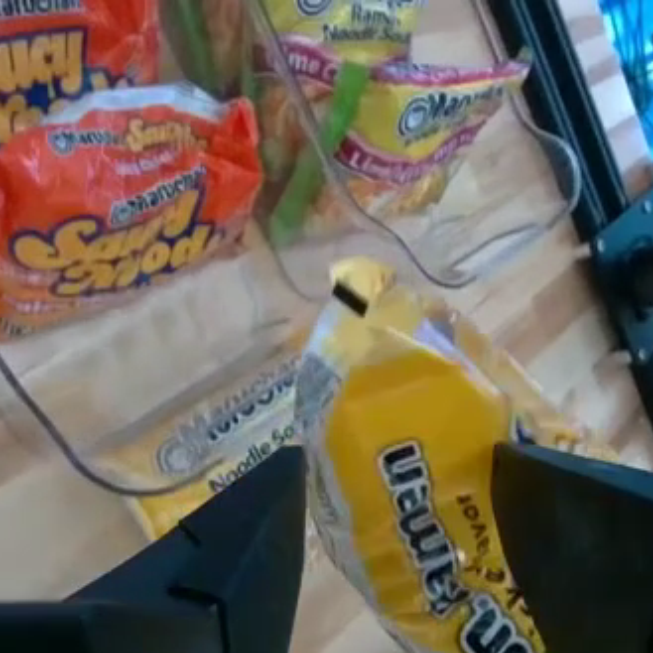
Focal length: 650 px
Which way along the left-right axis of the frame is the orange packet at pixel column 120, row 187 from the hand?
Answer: Left
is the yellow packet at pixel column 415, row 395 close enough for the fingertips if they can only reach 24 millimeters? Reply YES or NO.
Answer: YES
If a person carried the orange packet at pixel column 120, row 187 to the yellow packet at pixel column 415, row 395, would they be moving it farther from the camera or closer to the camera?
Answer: Closer
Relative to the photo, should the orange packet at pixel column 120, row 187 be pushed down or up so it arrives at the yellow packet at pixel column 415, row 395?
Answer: Down
